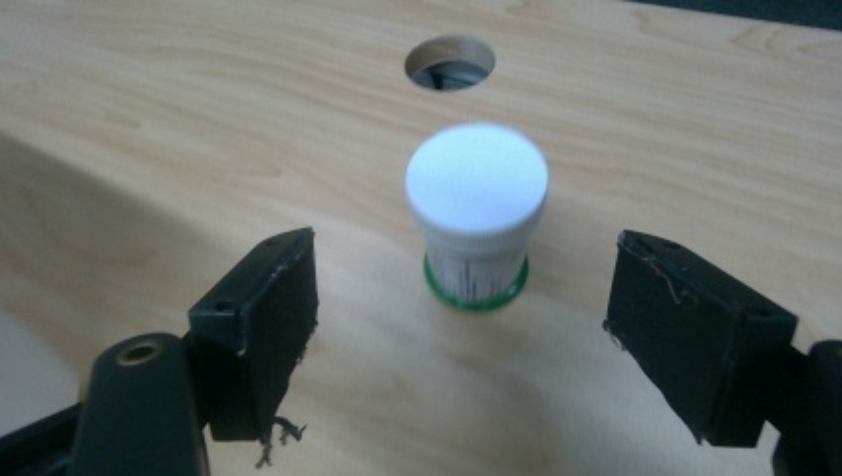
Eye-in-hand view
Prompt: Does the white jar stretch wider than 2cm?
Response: Yep

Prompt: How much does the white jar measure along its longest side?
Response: 6.3cm

